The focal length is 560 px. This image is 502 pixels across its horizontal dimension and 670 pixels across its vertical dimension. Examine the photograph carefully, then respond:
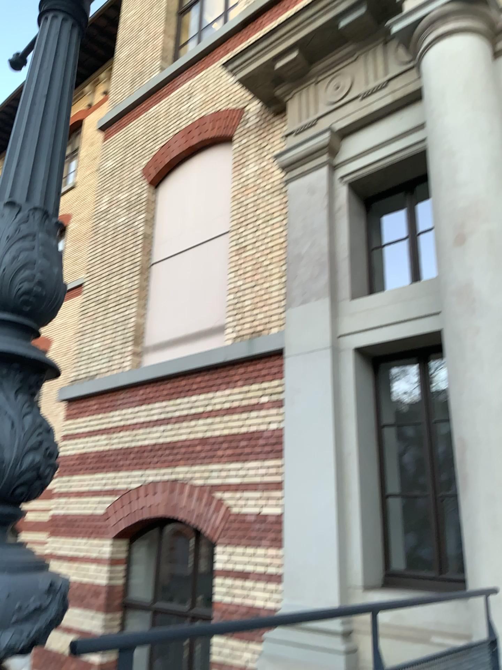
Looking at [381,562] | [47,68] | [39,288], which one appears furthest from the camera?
[381,562]

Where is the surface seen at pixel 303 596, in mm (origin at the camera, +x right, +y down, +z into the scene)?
(427, 2150, 4457)

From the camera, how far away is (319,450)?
15.7ft

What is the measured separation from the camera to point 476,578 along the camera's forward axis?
3012mm

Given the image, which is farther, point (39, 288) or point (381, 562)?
point (381, 562)

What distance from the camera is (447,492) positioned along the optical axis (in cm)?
442

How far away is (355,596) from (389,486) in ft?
3.02

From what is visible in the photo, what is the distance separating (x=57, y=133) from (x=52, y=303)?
1.37 feet

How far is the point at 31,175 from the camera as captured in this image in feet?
4.11

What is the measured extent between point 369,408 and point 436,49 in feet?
9.59

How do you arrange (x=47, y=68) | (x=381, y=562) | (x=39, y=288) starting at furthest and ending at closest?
(x=381, y=562)
(x=47, y=68)
(x=39, y=288)

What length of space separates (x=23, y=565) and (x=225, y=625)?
62cm

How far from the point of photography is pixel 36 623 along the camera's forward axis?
0.94 metres

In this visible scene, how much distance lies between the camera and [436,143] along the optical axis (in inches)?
158

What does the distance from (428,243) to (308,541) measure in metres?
2.72

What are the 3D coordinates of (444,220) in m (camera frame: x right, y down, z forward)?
(1.31, -0.73, 3.76)

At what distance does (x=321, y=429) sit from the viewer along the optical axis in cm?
485

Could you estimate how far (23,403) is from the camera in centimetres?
105

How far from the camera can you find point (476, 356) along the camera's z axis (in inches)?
130

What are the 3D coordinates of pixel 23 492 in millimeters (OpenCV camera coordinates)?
(-420, 304, 1032)

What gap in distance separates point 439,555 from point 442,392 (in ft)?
4.19
